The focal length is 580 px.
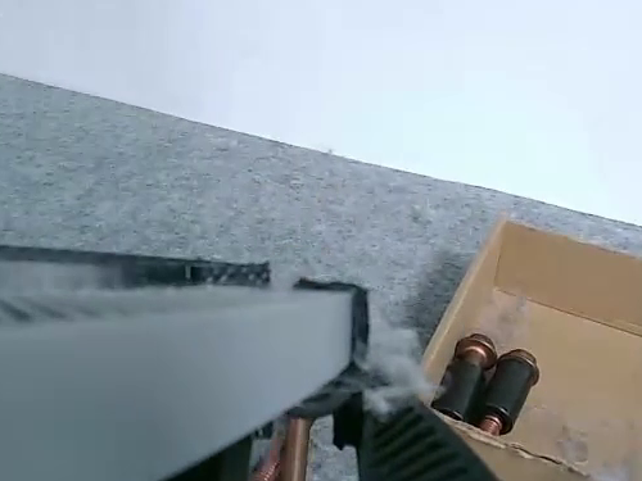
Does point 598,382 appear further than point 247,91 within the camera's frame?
No

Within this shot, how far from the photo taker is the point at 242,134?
563 millimetres

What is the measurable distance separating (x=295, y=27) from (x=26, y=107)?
0.282 meters

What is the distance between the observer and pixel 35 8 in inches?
23.14

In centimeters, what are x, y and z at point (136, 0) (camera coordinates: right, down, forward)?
(-16.7, -21.8, 54.0)

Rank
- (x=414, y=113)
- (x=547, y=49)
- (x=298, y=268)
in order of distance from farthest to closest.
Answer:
(x=414, y=113), (x=547, y=49), (x=298, y=268)

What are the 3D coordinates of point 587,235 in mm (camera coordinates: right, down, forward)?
(205, -4, 442)

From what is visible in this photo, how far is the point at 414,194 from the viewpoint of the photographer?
1.555 ft

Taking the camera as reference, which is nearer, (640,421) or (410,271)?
(640,421)

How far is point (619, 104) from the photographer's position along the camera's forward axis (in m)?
0.427

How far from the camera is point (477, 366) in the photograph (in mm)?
282

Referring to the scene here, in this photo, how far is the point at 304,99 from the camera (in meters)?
0.520

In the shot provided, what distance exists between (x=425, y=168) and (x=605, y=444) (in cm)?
29.3

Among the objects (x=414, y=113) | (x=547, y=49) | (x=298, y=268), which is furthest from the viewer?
(x=414, y=113)

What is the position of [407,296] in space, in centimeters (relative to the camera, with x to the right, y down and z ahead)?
(5.3, 3.5, 35.4)

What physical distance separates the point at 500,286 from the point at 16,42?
55.4 cm

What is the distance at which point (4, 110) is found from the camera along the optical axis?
56.4 centimetres

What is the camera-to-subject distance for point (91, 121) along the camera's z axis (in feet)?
1.844

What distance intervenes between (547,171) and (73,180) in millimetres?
377

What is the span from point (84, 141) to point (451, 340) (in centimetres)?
39.5

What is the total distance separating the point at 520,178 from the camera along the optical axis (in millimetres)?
481

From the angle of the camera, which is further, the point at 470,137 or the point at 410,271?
the point at 470,137

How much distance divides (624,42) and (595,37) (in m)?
0.020
